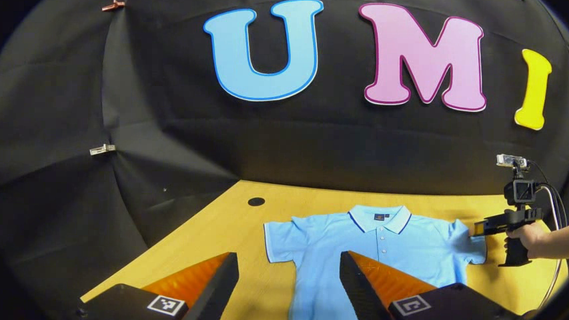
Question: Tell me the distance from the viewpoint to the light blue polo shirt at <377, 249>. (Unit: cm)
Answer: Around 40.6 cm.

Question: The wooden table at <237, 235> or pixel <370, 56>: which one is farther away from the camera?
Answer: The wooden table at <237, 235>.

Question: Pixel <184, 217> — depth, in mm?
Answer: Around 767 mm.

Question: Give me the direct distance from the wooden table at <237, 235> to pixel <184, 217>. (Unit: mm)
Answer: Around 398 mm.

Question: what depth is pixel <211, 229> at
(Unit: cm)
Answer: Around 51.9 cm.

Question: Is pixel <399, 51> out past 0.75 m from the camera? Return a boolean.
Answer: False

